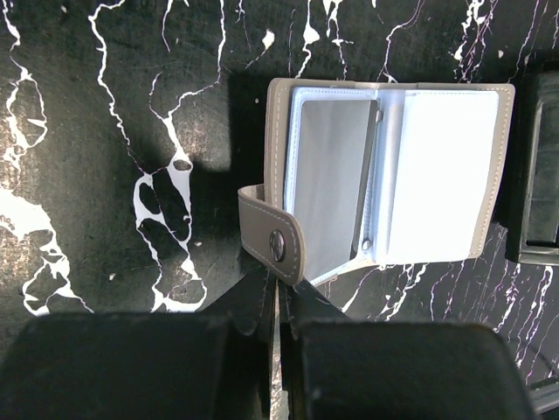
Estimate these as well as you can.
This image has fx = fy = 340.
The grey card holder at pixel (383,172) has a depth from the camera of 17.3 centimetres.
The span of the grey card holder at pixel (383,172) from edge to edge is 9.8 centimetres.
